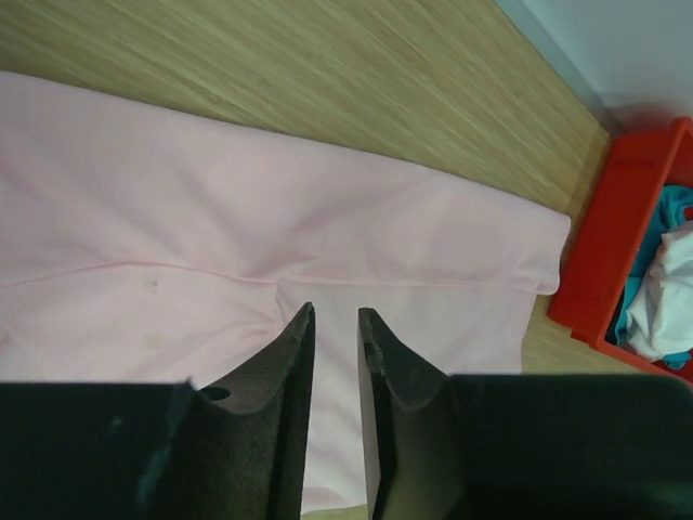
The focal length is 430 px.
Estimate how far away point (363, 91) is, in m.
0.345
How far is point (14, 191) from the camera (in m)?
0.237
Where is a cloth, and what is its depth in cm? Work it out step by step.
Location: (661, 325)
Opposite edges: (659, 248), (659, 358)
Size in the image = 358 - 248 = 110 px
Actual size ≈ 16.4 cm
Depth = focal length × actual size / size in the image = 430 × 16.4 / 110 = 64.1 cm
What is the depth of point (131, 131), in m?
0.262
